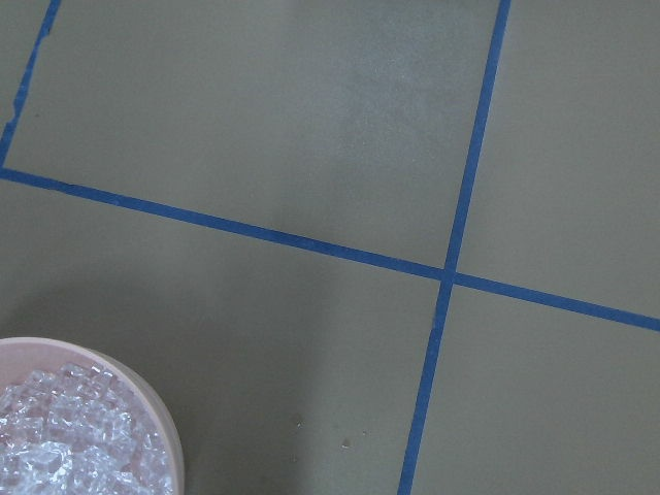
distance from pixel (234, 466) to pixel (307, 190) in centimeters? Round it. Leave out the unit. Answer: 23
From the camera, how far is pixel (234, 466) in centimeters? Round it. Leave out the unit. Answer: 38
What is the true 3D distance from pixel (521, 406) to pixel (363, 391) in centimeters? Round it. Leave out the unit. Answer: 13
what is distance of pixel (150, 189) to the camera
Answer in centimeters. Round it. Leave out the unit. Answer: 41
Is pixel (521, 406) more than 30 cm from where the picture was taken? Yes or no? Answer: yes
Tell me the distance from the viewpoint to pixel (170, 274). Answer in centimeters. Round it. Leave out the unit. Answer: 40
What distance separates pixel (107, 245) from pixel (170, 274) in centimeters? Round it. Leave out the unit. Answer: 6
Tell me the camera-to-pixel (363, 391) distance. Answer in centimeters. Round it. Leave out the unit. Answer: 39
